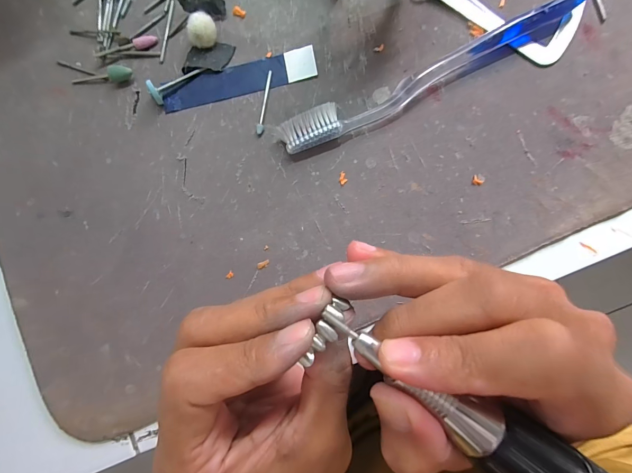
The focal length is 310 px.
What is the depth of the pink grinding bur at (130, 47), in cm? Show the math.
Edge pixels: (96, 57), (158, 39)
Real size: about 4.4 cm
Size in pixels = sqrt((158 - 96)^2 + (57 - 39)^2) = 65 px
Depth = focal length * real size / size in pixels = 310 * 4.4 / 65 = 21.0 cm
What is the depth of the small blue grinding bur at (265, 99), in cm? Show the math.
Edge pixels: (268, 70), (259, 137)
Real size: about 4.3 cm
Size in pixels = sqrt((268 - 259)^2 + (137 - 70)^2) = 68 px
Depth = focal length * real size / size in pixels = 310 * 4.3 / 68 = 19.6 cm
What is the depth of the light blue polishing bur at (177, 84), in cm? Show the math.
Edge pixels: (145, 83), (206, 70)
Real size: about 4.1 cm
Size in pixels = sqrt((206 - 145)^2 + (83 - 70)^2) = 62 px
Depth = focal length * real size / size in pixels = 310 * 4.1 / 62 = 20.5 cm
